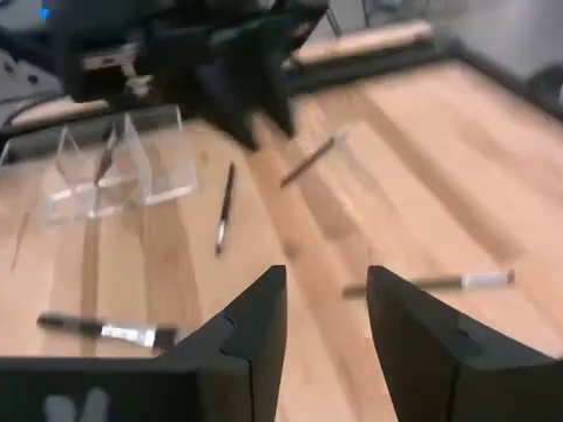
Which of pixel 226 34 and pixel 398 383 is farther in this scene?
pixel 226 34

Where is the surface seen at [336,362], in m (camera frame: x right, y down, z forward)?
(0.042, 0.116, 0.290)

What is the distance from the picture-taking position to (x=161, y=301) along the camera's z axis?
34.2cm

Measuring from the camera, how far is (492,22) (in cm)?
278.4

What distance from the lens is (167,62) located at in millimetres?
219

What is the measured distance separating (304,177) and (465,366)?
39.7 cm

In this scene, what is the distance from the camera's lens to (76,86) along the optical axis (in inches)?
8.44

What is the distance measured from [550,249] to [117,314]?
15.70 inches

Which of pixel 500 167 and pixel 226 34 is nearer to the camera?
pixel 226 34

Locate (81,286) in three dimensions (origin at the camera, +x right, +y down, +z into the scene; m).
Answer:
(-0.188, 0.071, 0.361)

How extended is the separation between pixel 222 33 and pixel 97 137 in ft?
1.146

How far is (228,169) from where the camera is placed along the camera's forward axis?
471mm

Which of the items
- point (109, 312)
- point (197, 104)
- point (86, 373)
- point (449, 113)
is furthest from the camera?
point (449, 113)

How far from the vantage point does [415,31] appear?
2.270 feet

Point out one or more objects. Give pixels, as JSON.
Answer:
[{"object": "clear tray", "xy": [116, 176]}]

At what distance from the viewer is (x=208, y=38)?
0.232 metres

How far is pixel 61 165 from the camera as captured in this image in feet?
1.628

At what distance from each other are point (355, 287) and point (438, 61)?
0.473 meters
